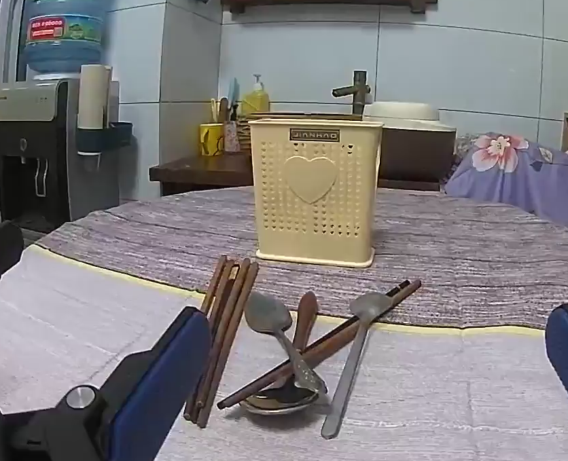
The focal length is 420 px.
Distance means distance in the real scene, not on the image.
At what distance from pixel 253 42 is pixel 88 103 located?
2.283 feet

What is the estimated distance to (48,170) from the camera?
1.001 meters

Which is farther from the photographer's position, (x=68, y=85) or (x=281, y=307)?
(x=68, y=85)

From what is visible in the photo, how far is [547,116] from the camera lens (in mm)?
1200

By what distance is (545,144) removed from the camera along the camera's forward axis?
1.228 m

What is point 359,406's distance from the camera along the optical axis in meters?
0.234

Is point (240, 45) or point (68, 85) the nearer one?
point (68, 85)

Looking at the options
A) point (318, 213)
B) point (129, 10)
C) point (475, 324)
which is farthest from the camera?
point (129, 10)

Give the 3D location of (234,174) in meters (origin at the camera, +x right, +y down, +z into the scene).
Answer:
(-0.131, -0.141, 1.074)

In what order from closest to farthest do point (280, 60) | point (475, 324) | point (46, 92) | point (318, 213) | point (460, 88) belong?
point (475, 324) → point (318, 213) → point (46, 92) → point (460, 88) → point (280, 60)

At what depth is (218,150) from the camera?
138.4 centimetres

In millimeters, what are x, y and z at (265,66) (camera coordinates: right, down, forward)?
(-84, -581, 1426)

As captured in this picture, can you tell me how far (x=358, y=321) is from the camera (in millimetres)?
319

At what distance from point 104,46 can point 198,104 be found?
387 mm

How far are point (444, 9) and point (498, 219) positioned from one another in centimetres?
98.4

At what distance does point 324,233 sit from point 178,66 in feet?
3.237

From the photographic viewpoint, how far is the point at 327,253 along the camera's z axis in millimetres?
455

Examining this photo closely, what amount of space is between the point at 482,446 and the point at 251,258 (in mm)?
339

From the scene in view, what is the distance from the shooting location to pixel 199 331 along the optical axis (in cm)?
10.5

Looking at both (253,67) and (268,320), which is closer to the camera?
(268,320)

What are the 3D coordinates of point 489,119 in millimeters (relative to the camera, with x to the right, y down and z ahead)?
(694, -377, 1266)

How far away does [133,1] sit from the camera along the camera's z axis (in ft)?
3.561

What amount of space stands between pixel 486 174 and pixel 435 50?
615 millimetres
